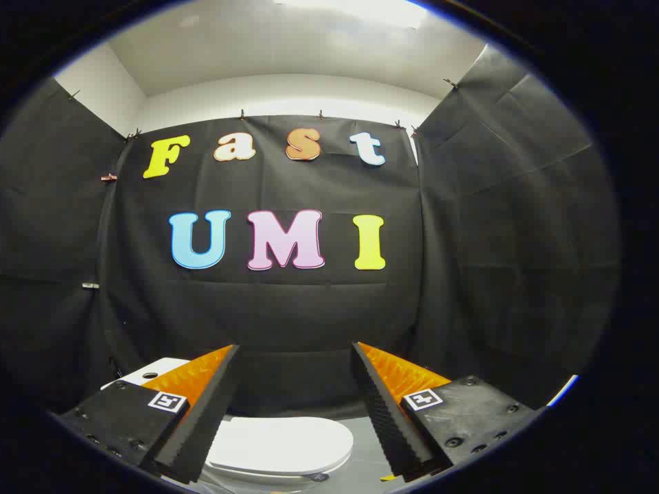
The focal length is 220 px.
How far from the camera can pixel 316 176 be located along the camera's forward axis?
1.202 metres

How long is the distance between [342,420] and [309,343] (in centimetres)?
60.2

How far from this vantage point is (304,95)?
140.3 centimetres

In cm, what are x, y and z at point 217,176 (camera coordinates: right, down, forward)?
(-60.2, -45.5, 107.2)

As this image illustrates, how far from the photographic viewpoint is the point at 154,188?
95.1 cm

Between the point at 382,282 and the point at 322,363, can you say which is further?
the point at 382,282

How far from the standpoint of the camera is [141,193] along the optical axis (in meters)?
0.917

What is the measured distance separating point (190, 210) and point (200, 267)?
35.5cm

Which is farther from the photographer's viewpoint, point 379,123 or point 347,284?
point 379,123

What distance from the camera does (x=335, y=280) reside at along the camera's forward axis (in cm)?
103.1

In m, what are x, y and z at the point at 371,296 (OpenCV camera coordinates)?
(0.205, 0.271, 1.050)

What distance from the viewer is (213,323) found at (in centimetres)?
86.4

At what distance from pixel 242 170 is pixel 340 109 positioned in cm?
100.0

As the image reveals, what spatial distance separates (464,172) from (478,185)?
0.138m

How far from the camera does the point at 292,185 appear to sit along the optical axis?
3.778 feet

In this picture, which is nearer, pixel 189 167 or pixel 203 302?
pixel 203 302

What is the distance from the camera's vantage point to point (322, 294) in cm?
99.9
